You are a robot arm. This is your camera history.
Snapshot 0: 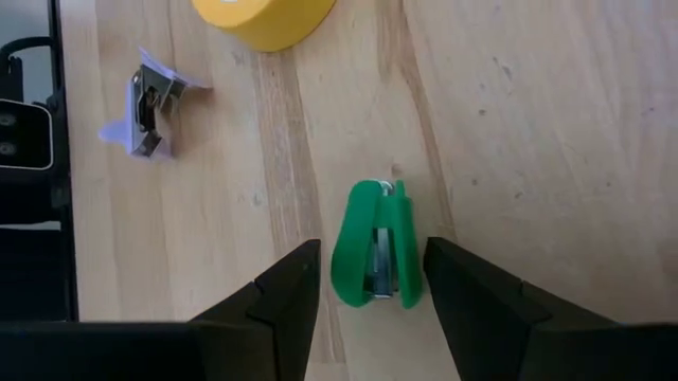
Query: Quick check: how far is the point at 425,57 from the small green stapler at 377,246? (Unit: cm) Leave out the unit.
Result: 6.3
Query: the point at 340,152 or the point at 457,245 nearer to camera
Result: point at 457,245
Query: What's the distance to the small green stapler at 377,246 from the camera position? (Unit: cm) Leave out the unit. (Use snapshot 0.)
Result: 9.9
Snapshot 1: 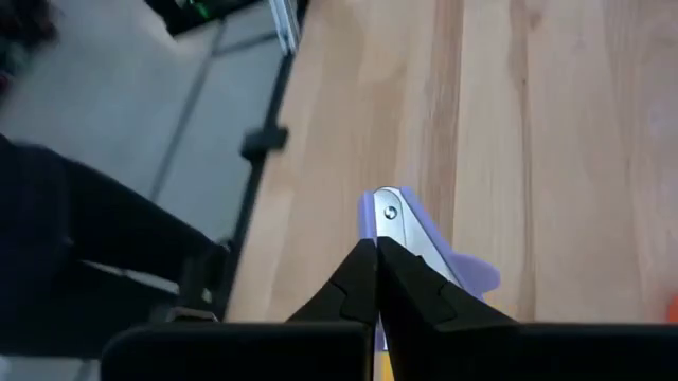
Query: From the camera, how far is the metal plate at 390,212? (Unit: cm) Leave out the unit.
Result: 12.2
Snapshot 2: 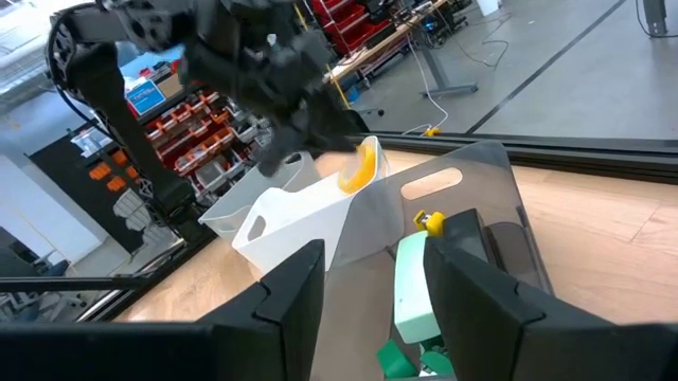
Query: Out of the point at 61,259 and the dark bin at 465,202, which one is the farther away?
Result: point at 61,259
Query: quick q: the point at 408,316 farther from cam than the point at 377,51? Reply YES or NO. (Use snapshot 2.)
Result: NO
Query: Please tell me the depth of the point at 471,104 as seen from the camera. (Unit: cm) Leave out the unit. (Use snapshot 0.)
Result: 10.3
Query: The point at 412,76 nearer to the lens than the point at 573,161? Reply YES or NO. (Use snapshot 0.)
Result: NO
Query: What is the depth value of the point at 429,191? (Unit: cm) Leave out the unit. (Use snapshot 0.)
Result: 10.8
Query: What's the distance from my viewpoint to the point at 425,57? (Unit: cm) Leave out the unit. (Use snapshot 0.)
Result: 11.1
